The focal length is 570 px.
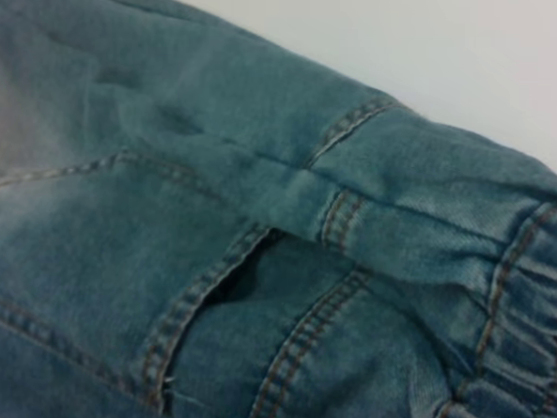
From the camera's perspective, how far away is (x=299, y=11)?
1.026 feet

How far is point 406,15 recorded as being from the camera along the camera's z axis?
0.979 ft

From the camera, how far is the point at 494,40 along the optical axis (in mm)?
280

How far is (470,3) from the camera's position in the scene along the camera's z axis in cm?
29.0

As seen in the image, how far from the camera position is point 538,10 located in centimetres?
28.2

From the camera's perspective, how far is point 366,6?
30.6cm
